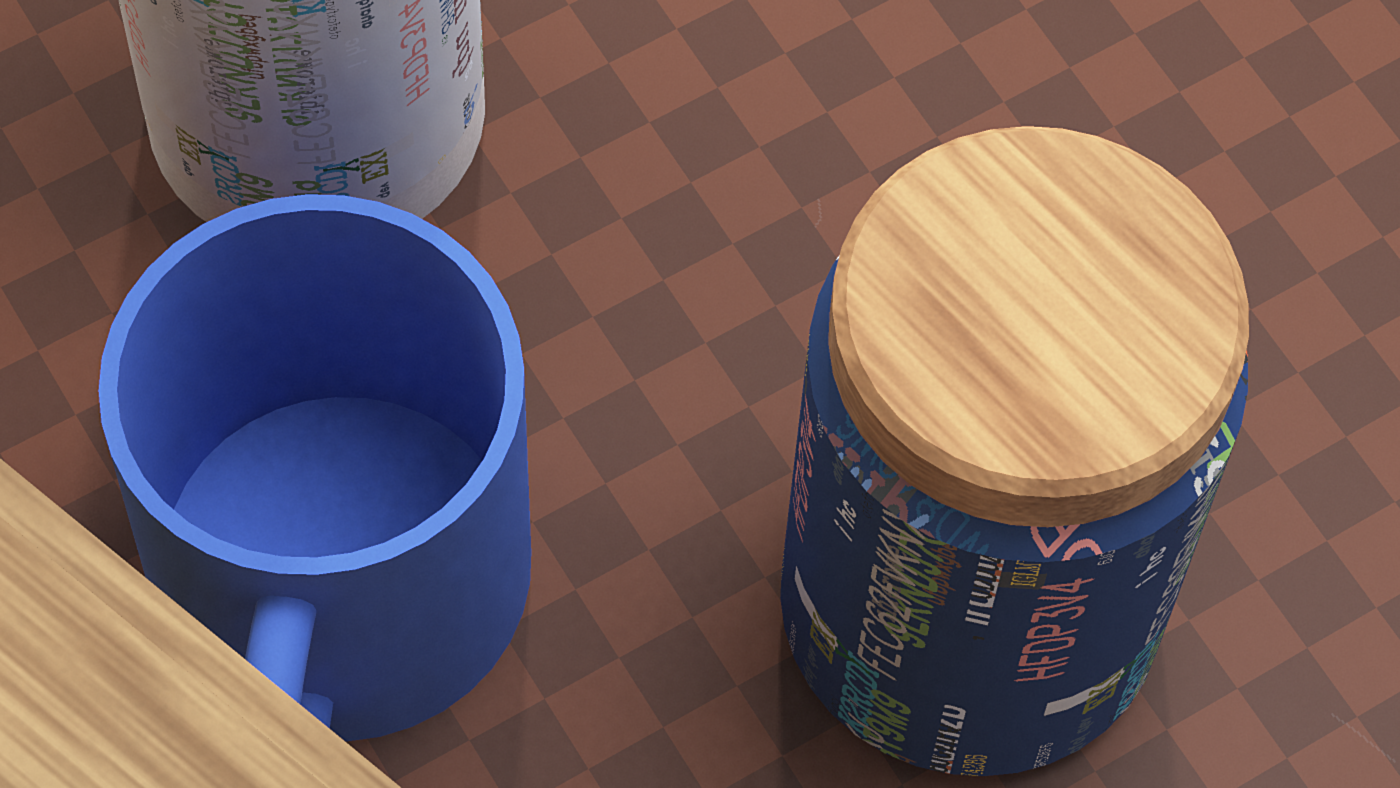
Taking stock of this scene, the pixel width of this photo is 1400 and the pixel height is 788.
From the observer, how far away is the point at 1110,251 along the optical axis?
22.04 inches

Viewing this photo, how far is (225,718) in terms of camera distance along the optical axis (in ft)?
1.011

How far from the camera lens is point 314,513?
0.666 m

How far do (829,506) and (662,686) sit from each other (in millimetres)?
86

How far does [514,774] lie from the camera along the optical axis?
2.129ft

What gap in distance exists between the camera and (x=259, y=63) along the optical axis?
0.631 m

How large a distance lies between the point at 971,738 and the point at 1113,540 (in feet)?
0.263

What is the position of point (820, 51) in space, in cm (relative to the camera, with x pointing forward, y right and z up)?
(71.7, 2.4, 6.8)

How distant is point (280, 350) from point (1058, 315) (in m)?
0.165

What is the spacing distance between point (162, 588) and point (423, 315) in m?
0.066

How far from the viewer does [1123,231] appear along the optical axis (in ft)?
1.842

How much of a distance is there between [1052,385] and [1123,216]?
0.032 meters

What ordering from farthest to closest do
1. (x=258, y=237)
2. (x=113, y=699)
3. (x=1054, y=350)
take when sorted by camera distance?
(x=258, y=237), (x=1054, y=350), (x=113, y=699)

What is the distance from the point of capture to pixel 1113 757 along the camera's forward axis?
65.3cm

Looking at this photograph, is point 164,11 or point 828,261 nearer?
point 164,11

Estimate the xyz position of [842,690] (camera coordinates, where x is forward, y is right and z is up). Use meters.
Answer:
(0.636, 0.025, -0.052)

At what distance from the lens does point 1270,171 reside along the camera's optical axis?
708 mm

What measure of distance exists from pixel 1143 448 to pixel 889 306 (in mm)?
45

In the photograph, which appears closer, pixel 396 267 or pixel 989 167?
pixel 989 167

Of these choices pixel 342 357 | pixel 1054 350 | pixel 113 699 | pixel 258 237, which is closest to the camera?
pixel 113 699

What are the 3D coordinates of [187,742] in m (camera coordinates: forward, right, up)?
(0.307, -0.043, -0.030)

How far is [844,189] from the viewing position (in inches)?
27.69

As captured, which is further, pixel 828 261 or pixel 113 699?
pixel 828 261
